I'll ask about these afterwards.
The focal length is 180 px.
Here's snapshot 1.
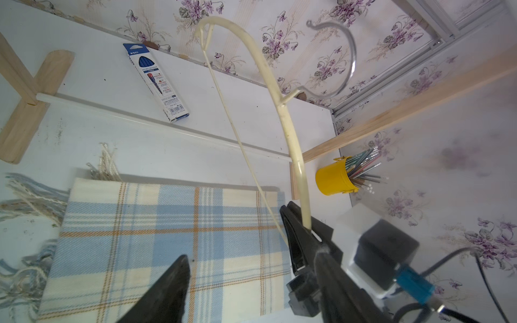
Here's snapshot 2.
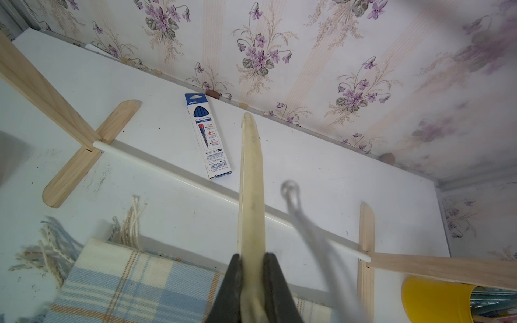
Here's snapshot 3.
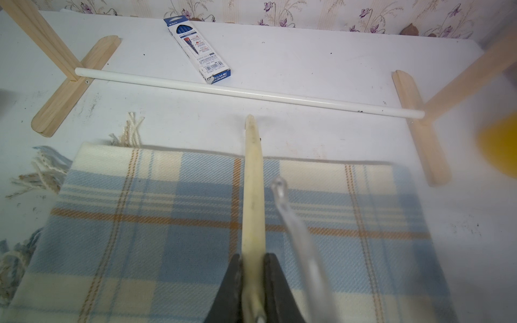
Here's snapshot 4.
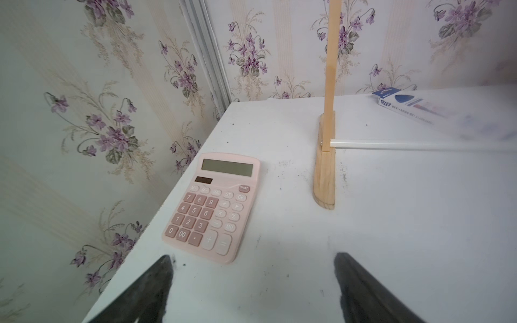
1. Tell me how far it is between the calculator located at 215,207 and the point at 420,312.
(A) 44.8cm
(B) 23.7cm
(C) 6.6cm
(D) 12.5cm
(B) 23.7cm
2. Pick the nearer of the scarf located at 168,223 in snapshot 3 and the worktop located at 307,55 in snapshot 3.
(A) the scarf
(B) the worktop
(A) the scarf
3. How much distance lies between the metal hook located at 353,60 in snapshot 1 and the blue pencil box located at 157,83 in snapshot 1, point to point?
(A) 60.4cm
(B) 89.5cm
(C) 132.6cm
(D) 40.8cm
(A) 60.4cm
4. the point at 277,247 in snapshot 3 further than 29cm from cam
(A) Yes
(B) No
(B) No
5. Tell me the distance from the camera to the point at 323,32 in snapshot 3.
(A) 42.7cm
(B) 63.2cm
(A) 42.7cm
